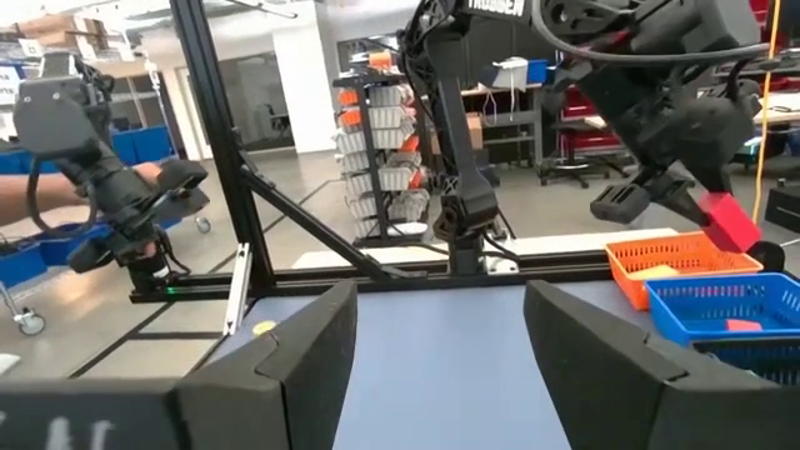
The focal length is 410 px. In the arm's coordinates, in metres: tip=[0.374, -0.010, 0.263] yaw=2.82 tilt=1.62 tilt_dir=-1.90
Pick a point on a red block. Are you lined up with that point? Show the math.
Red block: at (731, 230)
Where the gripper would land if lowered straight down: below the image
Gap right in the image ≈ 0.316 m
Gap up in the image ≈ 0.291 m
Image right, in the arm's axes = (cos(yaw), sin(yaw)) = (cos(2.82), sin(2.82)) = (-0.949, 0.316)
Image up, in the arm's axes = (-sin(yaw), cos(yaw)) = (-0.316, -0.949)
Move = gap right · image right + gap up · image up = 0.316 · (-0.949, 0.316) + 0.291 · (-0.316, -0.949) = (-0.392, -0.176) m
Target = tip + move = (0.374, -0.010) + (-0.392, -0.176) = (-0.018, -0.186) m
Length of the move = √((-0.392)² + (-0.176)²) = 0.430 m
Lined up (within 0.02 m)? 0.430 ≥ 0.02, so no
